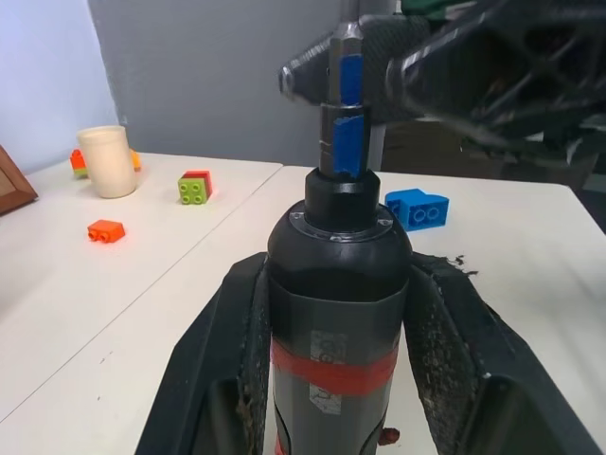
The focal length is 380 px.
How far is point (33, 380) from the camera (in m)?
0.238
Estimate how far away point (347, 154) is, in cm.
7.4
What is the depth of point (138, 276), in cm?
34.3
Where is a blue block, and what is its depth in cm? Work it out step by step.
Pixel: (419, 210)
Opposite edges: (415, 188), (421, 230)
Apparent span = √((421 - 415)² + (230 - 188)²) = 42 px
Real span ≈ 4.6 cm
Depth = focal length × real span / apparent span = 380 × 4.6 / 42 = 41.6 cm
